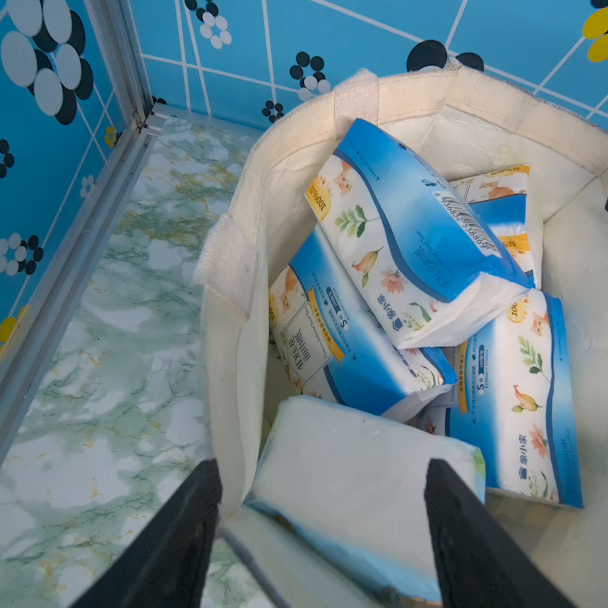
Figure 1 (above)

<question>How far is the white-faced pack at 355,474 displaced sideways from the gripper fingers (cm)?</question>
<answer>right: 1.9 centimetres</answer>
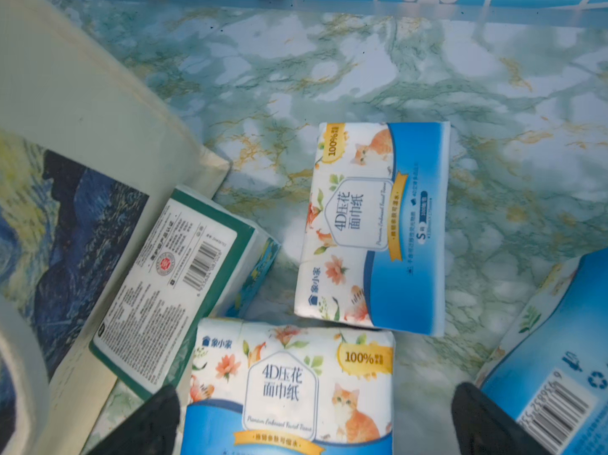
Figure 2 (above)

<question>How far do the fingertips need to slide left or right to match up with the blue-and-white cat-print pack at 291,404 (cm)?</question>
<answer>left: 1.1 centimetres</answer>
